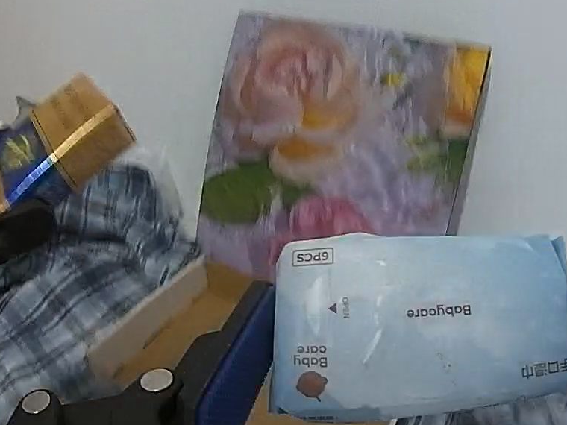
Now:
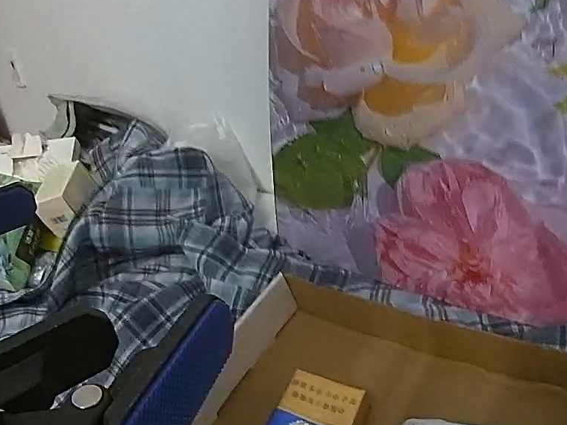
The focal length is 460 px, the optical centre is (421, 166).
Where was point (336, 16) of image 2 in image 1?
[270, 89]
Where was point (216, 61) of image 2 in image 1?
[170, 104]
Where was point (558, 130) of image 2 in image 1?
[400, 183]
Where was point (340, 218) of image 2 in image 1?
[246, 231]
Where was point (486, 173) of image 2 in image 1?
[350, 207]
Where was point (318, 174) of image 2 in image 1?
[235, 198]
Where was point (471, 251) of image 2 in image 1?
hidden
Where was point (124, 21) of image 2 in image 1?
[98, 53]
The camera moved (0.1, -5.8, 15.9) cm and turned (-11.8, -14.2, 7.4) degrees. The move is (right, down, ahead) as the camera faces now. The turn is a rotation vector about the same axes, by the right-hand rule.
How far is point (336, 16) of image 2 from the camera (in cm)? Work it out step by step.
In image 1: (270, 89)
Lens distortion: too large to triangulate
Estimated depth ≈ 32.5 cm
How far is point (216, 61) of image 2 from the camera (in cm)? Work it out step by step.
In image 1: (170, 104)
Lens distortion: too large to triangulate
Estimated depth ≈ 44.1 cm
